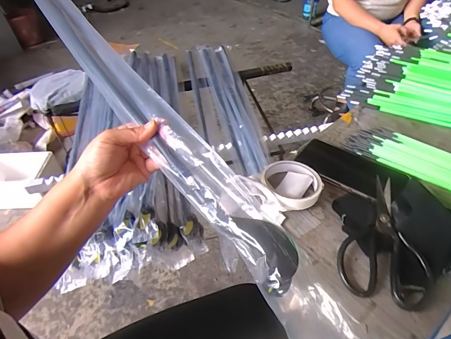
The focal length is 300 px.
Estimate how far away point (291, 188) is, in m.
0.433
